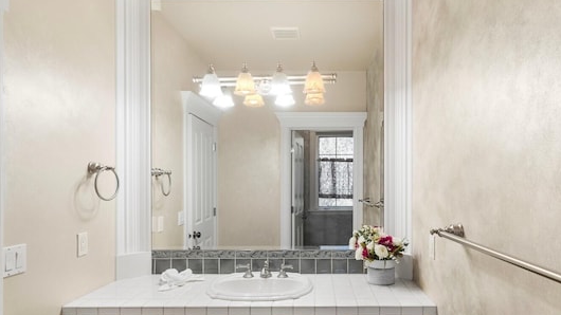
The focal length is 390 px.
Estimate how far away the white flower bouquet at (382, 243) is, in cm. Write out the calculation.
Endpoints: (349, 238), (403, 254)
Real span ≈ 29.9 cm
Span in the image = √((403 − 349)² + (254 − 238)²) = 56 px
Distance = focal length × real span / span in the image = 390 × 29.9 / 56 = 208.2 cm
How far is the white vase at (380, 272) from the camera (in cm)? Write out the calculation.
Endpoints: (366, 272), (395, 272)
Real span ≈ 15.4 cm
Span in the image = 395 − 366 = 29 px
Distance = focal length × real span / span in the image = 390 × 15.4 / 29 = 207.1 cm
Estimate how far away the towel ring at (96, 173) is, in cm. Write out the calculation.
Endpoints: (92, 162), (109, 201)
Real span ≈ 21.3 cm
Span in the image = √((109 − 92)² + (201 − 162)²) = 43 px
Distance = focal length × real span / span in the image = 390 × 21.3 / 43 = 193.2 cm
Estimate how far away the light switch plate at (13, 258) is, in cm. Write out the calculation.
Endpoints: (14, 245), (14, 275)
Real span ≈ 11.3 cm
Span in the image = 275 − 245 = 30 px
Distance = focal length × real span / span in the image = 390 × 11.3 / 30 = 146.9 cm
